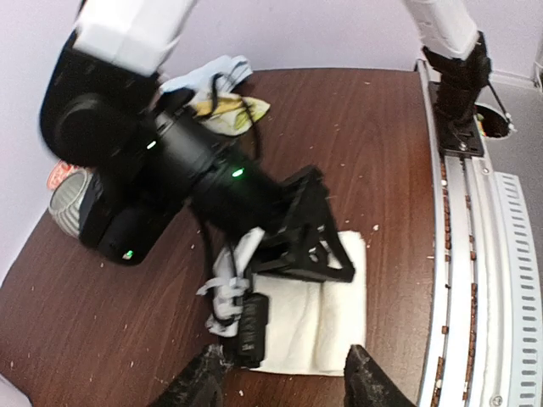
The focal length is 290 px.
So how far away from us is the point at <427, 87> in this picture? 17.4 inches
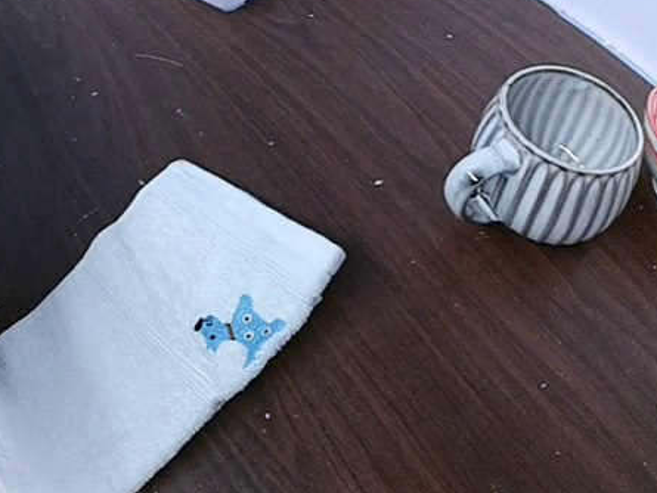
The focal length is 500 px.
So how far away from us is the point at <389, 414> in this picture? 9.6 inches
